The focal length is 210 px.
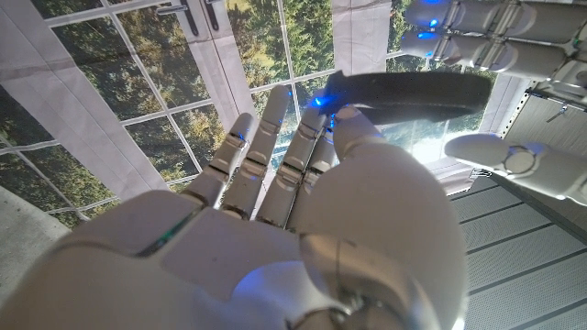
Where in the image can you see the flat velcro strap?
[414, 92]

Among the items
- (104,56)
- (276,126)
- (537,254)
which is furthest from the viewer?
(537,254)

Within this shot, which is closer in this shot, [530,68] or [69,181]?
[530,68]

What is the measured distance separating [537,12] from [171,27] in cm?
53.9

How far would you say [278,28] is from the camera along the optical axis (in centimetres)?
46.7

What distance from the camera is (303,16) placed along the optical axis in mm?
462

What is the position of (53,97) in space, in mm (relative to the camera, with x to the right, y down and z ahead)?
(-536, -152, 452)

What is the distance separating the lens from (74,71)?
1.421 feet

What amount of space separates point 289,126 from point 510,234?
1.843 m

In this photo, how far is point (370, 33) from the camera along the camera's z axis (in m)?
0.509

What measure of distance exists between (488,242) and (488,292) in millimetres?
349

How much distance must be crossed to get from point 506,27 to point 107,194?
0.872 m

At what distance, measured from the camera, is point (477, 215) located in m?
1.606

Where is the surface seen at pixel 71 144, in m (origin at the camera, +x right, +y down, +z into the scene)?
(-0.568, -0.065, 0.516)

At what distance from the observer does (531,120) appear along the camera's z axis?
1.411 metres

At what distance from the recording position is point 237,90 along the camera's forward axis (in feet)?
1.714

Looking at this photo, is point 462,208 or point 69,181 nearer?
point 69,181

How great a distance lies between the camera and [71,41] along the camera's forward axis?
0.406 metres
